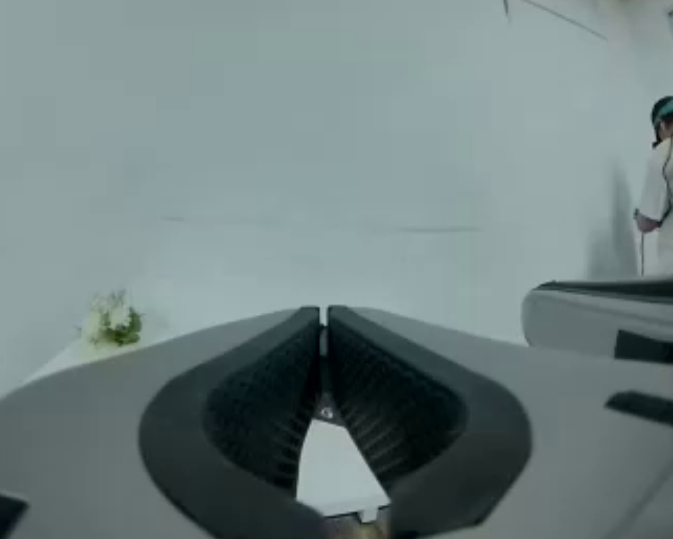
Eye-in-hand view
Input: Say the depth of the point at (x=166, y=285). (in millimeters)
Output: 835 mm
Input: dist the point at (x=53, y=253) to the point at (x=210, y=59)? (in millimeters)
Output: 738 mm
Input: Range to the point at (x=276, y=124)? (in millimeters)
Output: 827 mm
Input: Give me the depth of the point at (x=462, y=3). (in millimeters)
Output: 915 mm
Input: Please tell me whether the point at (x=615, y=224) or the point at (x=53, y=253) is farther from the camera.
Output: the point at (x=615, y=224)
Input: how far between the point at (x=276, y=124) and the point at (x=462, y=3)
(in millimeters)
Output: 950 mm
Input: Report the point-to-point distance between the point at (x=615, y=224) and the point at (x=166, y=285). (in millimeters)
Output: 1959 mm
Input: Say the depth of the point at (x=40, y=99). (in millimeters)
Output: 621 mm
